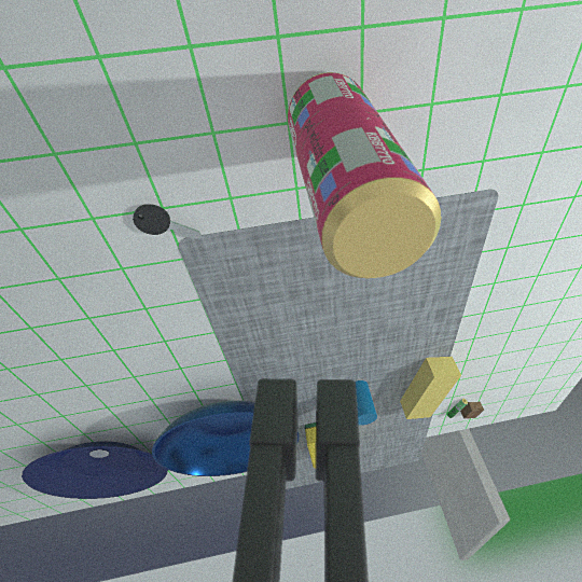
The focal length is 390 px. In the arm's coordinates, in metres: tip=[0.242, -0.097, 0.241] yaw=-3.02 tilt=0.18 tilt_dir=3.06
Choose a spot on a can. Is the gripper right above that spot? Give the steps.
Can: pixel (359, 180)
Spot straight below the gripper: (260, 120)
Gap right in the picture ≈ 0.032 m
Gap up in the picture ≈ 0.026 m, after correcting for the viewing angle (in raw pixels, the point is below the landing spot)
Picture right, in the arm's axes = (cos(yaw), sin(yaw)) = (cos(-3.02), sin(-3.02)) = (-0.993, -0.121)
Picture up, in the arm's axes = (-sin(yaw), cos(yaw)) = (0.121, -0.993)
Move = gap right * picture right + gap up * picture up = 0.032 * (-0.993, -0.121) + 0.026 * (0.121, -0.993) = (-0.029, -0.030) m
Goal = tip + move = (0.242, -0.097) + (-0.029, -0.030) = (0.213, -0.127) m
Distance to move = sqrt((-0.029)^2 + (-0.030)^2) = 0.042 m
Lined up (within 0.02 m)? 0.042 >= 0.02, so no
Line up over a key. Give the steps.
Key: pixel (160, 222)
Spot straight below the gripper: (260, 120)
Gap right in the picture ≈ -0.079 m
Gap up in the picture ≈ -0.070 m
Picture right, in the arm's axes = (cos(yaw), sin(yaw)) = (cos(-3.02), sin(-3.02)) = (-0.993, -0.121)
Picture up, in the arm's axes = (-sin(yaw), cos(yaw)) = (0.121, -0.993)
Move = gap right * picture right + gap up * picture up = -0.079 * (-0.993, -0.121) + (-0.070) * (0.121, -0.993) = (0.070, 0.079) m
Goal = tip + move = (0.242, -0.097) + (0.070, 0.079) = (0.312, -0.018) m
Distance to move = sqrt(0.070^2 + 0.079^2) = 0.106 m
Lined up before the move (within 0.02 m)? 0.106 >= 0.02, so no
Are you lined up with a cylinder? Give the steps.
Cylinder: pixel (364, 403)
Spot straight below the gripper: (260, 120)
Gap right in the picture ≈ 0.099 m
Gap up in the picture ≈ -0.338 m
Picture right, in the arm's axes = (cos(yaw), sin(yaw)) = (cos(-3.02), sin(-3.02)) = (-0.993, -0.121)
Picture up, in the arm's axes = (-sin(yaw), cos(yaw)) = (0.121, -0.993)
Move = gap right * picture right + gap up * picture up = 0.099 * (-0.993, -0.121) + (-0.338) * (0.121, -0.993) = (-0.139, 0.324) m
Goal = tip + move = (0.242, -0.097) + (-0.139, 0.324) = (0.103, 0.227) m
Distance to move = sqrt((-0.139)^2 + 0.324^2) = 0.353 m
Lined up (within 0.02 m)? 0.353 >= 0.02, so no
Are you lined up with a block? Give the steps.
Block: pixel (429, 387)
Spot straight below the gripper: (260, 120)
Gap right in the picture ≈ 0.183 m
Gap up in the picture ≈ -0.330 m
Picture right, in the arm's axes = (cos(yaw), sin(yaw)) = (cos(-3.02), sin(-3.02)) = (-0.993, -0.121)
Picture up, in the arm's axes = (-sin(yaw), cos(yaw)) = (0.121, -0.993)
Move = gap right * picture right + gap up * picture up = 0.183 * (-0.993, -0.121) + (-0.330) * (0.121, -0.993) = (-0.222, 0.306) m
Goal = tip + move = (0.242, -0.097) + (-0.222, 0.306) = (0.020, 0.209) m
Distance to move = sqrt((-0.222)^2 + 0.306^2) = 0.378 m
Lined up (within 0.02 m)? 0.378 >= 0.02, so no
